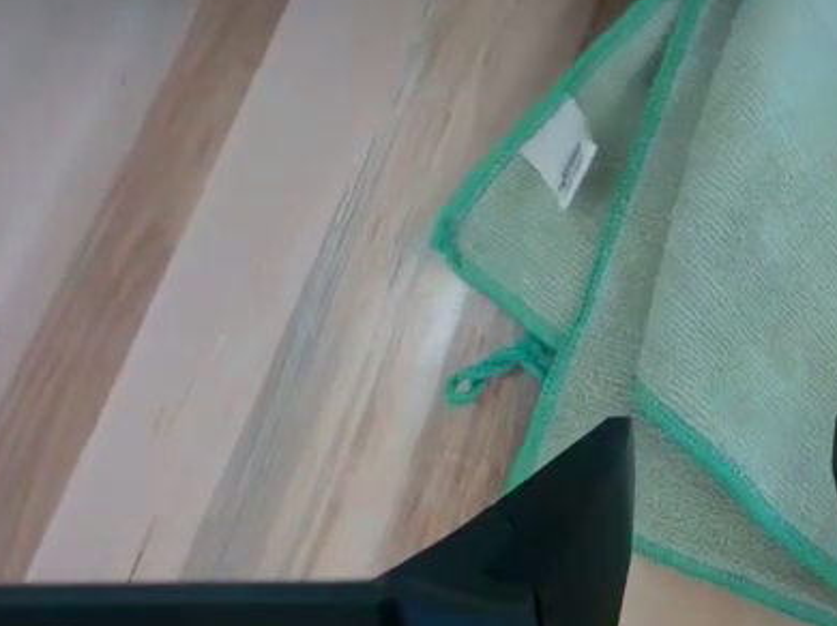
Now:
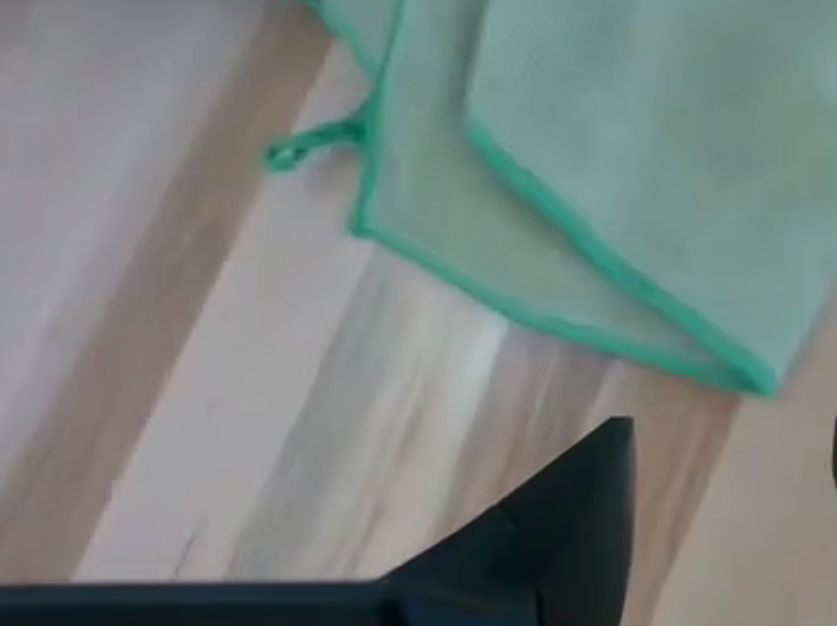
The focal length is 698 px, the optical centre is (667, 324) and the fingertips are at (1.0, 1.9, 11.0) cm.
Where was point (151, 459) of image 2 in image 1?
[104, 456]
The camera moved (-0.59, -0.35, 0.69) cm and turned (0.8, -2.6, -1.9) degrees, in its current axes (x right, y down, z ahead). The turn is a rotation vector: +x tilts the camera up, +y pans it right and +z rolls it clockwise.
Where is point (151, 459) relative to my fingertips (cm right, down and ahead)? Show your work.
Same point in image 1: (104, 456)
Lens distortion: small
Without the rotation = (104, 456) rotated by (-0.8, 2.6, 1.9) degrees = (149, 444)
Parallax in y = 444 - 459 = -15 px
Pixels from centre = 444 - 324 = 120 px
Depth = (focal length * move down - pixels from centre * move ahead) / parallax = (698 * (-0.35) - 120 * 0.69) / (-15) = (-244.3 - 82.8) / (-15) = -327.1 / (-15) = 21.8 cm
Right of the camera: about -16.4 cm
Down from the camera: about 4.3 cm
Offset = (right, down, depth) - fingertips = (-16.4, 4.3, 21.8) - (1.0, 1.9, 11.0) = (-17.4, 2.4, 10.8) cm
Would closing now pinch that exact spot? no
